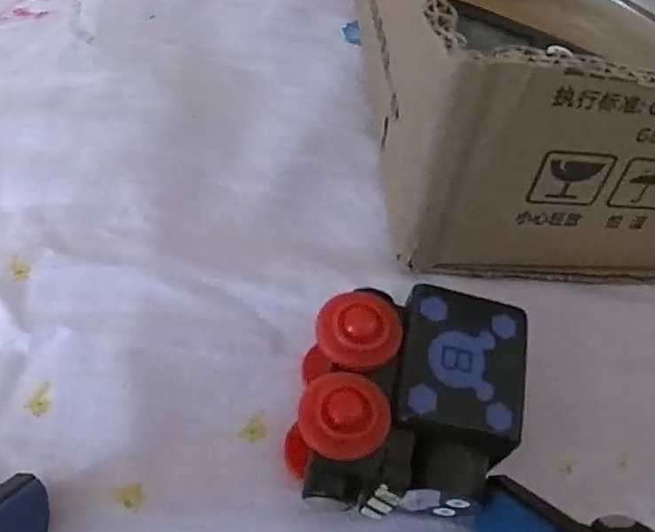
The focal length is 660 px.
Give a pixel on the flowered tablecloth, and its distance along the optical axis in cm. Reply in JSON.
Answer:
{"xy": [4, 130], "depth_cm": 20.3}

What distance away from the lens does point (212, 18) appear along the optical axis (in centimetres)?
24.9

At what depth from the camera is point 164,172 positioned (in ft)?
0.64

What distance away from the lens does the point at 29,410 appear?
0.483 ft

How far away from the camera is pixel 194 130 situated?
20.8 cm

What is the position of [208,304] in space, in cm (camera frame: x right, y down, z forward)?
(-3.1, 1.0, 17.0)

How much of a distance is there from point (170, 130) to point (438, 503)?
5.58 inches

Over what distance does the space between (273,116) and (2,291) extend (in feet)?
0.34

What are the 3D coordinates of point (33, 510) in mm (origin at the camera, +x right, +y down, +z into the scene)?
(-61, 51, 120)

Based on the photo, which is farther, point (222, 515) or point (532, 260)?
point (532, 260)

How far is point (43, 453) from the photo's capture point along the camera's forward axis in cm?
14.2

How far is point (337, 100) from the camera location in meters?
0.23

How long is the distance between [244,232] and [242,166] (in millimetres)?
27

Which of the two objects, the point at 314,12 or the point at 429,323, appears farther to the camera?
the point at 314,12

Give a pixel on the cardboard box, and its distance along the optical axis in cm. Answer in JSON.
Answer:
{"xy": [577, 173], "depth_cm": 15.2}

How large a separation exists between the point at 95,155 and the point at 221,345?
80mm

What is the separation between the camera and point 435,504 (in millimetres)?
136

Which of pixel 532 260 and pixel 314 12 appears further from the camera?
pixel 314 12

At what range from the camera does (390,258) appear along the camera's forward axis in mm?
186
